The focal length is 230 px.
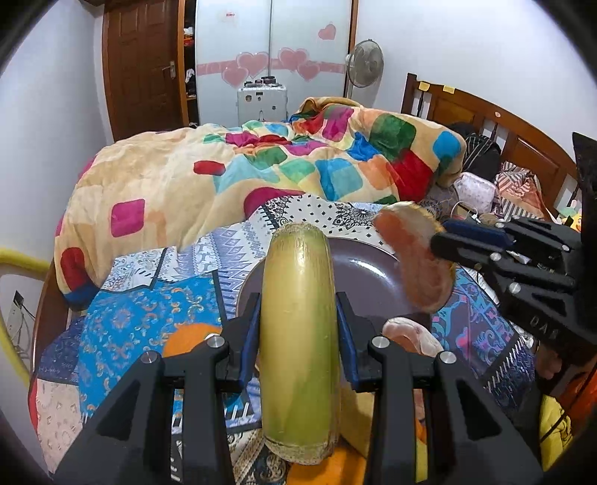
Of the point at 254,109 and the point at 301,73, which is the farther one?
the point at 301,73

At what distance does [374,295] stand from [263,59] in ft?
6.608

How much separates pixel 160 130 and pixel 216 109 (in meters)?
0.860

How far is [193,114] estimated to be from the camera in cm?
157.7

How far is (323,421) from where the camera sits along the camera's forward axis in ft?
0.228

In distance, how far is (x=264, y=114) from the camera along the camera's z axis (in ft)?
4.783

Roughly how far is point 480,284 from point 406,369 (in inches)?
11.84

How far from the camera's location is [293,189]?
48.8 centimetres

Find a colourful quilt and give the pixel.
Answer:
[261, 168]

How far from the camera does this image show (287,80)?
1.644 metres

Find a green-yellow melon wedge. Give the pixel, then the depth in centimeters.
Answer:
[298,335], 8.6 centimeters

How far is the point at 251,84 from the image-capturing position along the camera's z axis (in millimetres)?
1391

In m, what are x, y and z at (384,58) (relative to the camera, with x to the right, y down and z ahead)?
(0.699, -1.490, 1.340)

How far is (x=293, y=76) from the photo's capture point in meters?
1.631

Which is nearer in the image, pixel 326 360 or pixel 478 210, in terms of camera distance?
pixel 326 360

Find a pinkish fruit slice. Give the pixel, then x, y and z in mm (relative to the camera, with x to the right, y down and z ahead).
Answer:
(410, 335), at (81, 69, 142)

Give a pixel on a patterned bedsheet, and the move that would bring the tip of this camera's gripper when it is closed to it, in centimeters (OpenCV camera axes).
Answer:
(149, 313), offset (-16.9, 4.8, 7.9)

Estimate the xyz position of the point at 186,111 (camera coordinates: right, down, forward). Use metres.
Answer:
(-0.918, -1.048, 1.481)

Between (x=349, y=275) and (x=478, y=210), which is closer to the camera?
(x=349, y=275)

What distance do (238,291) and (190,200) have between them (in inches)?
11.02

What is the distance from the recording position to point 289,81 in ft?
5.424

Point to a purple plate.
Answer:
[358,276]
